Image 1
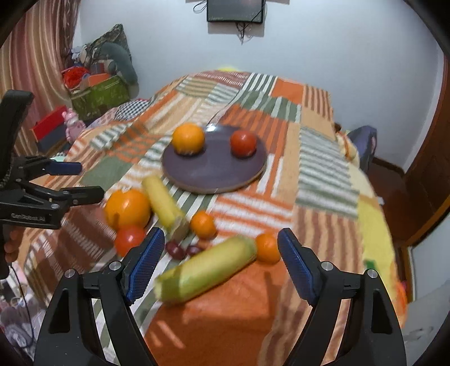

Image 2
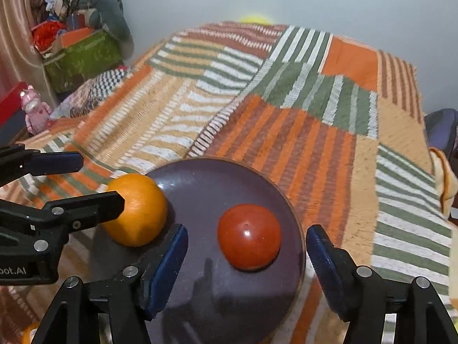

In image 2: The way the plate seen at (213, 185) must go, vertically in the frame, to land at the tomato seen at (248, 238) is down.
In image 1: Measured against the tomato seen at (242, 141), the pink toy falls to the left in the image.
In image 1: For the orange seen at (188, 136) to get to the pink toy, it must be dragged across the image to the left.
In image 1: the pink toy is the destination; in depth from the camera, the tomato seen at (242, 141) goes farther
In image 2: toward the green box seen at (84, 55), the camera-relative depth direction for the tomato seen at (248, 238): farther
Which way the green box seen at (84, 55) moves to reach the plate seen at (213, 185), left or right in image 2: right.
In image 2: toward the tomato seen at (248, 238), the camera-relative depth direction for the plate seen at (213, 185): closer
